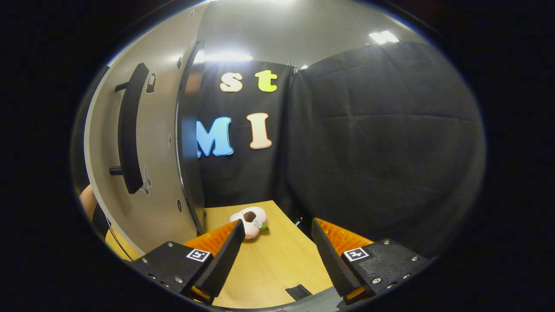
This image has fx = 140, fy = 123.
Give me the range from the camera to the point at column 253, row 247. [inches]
18.4 in

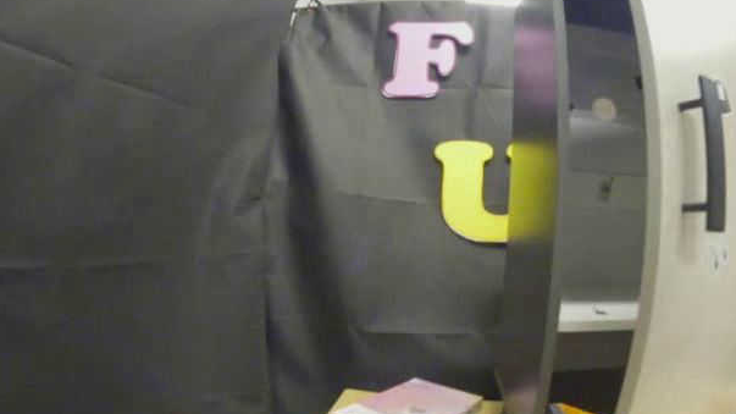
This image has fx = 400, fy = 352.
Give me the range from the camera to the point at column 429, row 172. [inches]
42.7 in

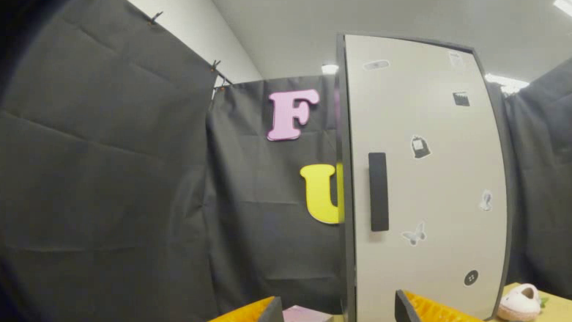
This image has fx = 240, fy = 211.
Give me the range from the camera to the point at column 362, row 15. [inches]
76.8 in

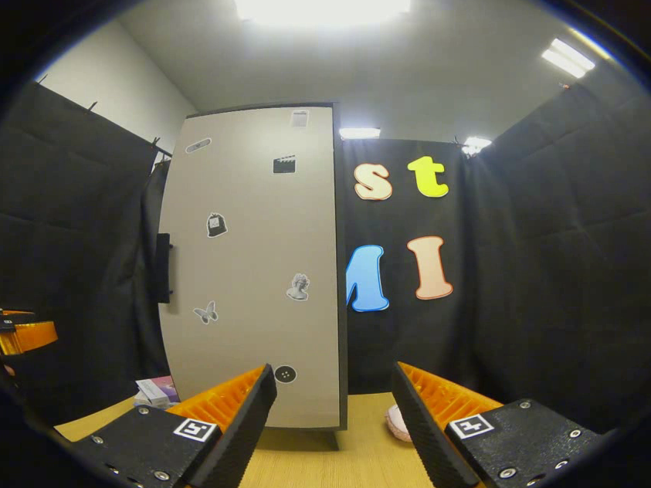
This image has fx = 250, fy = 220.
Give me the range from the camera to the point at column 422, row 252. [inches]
39.6 in

